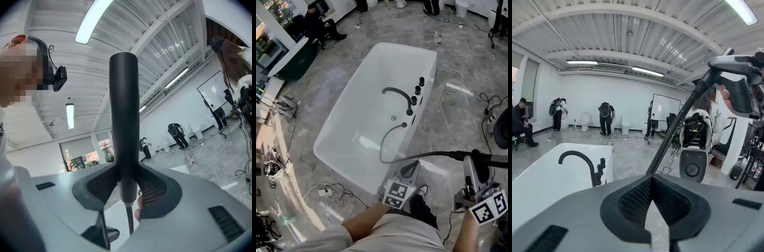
the surface at <607, 114> camera range - 3.03 m.
the surface at <588, 93> distance from viewpoint - 3.79 m.
the surface at <574, 70> camera distance - 3.41 m.
line length the surface at <715, 149> to the surface at <607, 114> - 3.52 m.
